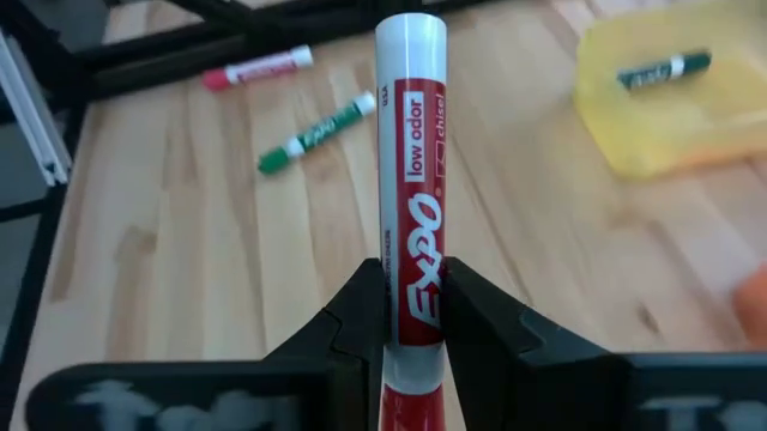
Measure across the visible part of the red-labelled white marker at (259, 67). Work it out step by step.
Physical size ≈ 12.1 cm
Edge pixels: (204, 83), (311, 54)
Apparent size = √((311 - 204)² + (83 - 54)²) = 111 px
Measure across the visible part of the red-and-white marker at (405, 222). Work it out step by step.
Physical size ≈ 1.5 cm
Edge pixels: (380, 222), (444, 222)
Apparent size = 444 - 380 = 64 px
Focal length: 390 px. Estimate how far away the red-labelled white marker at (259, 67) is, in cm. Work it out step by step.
Depth = focal length × physical size / apparent size = 390 × 12.1 / 111 = 42.5 cm
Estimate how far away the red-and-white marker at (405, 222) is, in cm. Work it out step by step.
Depth = focal length × physical size / apparent size = 390 × 1.5 / 64 = 9.1 cm
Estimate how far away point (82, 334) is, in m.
0.30
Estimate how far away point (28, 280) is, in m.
0.33
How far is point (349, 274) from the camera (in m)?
0.30
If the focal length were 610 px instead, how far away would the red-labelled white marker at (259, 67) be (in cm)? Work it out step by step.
Depth = focal length × physical size / apparent size = 610 × 12.1 / 111 = 66.5 cm
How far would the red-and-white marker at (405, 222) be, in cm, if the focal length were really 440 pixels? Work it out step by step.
Depth = focal length × physical size / apparent size = 440 × 1.5 / 64 = 10.3 cm
